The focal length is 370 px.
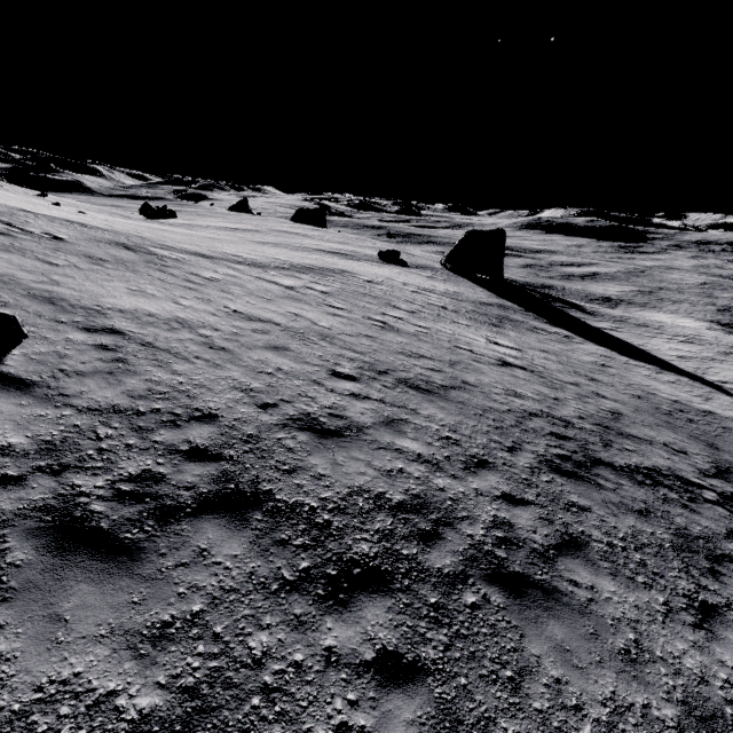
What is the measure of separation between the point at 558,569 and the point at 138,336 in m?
10.2

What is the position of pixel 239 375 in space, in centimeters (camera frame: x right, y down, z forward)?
(-301, 20, 872)

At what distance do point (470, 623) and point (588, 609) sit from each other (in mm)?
2048

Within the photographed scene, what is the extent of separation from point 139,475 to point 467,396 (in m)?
8.67

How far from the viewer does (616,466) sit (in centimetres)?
977

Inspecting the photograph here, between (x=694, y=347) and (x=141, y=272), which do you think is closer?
(x=141, y=272)

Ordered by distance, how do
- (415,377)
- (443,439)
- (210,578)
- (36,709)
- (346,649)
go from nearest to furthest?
(36,709), (346,649), (210,578), (443,439), (415,377)

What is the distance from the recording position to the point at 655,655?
5070 mm

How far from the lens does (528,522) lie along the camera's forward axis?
678 cm

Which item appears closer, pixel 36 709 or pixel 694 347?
pixel 36 709

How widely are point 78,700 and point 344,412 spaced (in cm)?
592

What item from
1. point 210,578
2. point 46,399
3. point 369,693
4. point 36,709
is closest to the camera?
point 36,709

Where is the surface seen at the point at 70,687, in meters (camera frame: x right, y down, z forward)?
(-2.64, 2.87, 3.27)

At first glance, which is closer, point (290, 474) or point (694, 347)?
point (290, 474)

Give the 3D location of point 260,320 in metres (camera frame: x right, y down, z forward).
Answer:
(-3.56, -1.56, 12.33)

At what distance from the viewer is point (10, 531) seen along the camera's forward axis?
4.22 meters

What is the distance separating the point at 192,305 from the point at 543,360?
1539cm

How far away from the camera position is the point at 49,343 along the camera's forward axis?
7.80 m

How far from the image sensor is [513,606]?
5.17m

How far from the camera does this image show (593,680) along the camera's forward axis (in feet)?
15.0

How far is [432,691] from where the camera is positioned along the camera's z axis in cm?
402

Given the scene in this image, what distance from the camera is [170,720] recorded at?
3.27m

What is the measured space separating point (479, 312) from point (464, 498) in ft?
66.5
